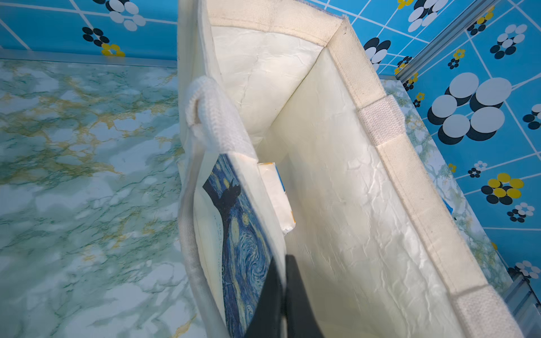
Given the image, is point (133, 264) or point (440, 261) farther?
point (133, 264)

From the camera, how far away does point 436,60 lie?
2.328ft

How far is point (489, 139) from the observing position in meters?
0.606

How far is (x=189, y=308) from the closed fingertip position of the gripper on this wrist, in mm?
280

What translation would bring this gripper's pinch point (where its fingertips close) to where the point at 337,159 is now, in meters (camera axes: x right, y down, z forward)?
(0.065, -0.050, 0.120)

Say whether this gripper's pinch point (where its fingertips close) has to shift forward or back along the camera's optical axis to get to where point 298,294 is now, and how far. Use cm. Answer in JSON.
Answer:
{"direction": "back", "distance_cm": 2.6}

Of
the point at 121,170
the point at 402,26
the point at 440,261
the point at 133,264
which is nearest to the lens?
the point at 440,261

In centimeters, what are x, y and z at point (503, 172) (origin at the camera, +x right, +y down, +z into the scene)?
(69.9, 4.3, 58.8)

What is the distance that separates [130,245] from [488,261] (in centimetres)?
89.1

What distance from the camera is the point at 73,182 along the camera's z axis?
0.288 metres

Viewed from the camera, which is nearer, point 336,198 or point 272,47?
point 272,47

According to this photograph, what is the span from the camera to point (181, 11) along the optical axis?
12.4 centimetres

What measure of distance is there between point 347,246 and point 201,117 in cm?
20.7

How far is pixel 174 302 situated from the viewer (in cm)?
27.9

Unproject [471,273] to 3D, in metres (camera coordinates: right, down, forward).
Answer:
(0.151, 0.085, 0.148)

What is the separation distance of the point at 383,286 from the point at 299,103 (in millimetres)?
210

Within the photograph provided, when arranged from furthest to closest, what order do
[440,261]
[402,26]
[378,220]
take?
[402,26]
[378,220]
[440,261]

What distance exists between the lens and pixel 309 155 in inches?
9.82

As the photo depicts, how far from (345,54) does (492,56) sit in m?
0.733

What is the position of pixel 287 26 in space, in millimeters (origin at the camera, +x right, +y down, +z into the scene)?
(7, -112, 171)

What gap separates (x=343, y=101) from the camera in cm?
19.9

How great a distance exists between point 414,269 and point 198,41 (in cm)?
23.3

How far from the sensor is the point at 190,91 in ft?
0.309

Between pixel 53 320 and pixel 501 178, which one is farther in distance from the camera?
pixel 501 178

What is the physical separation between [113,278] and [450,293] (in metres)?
0.389

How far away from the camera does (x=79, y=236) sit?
0.881 ft

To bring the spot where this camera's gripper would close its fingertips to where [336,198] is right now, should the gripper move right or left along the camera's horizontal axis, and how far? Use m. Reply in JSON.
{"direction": "right", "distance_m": 0.068}
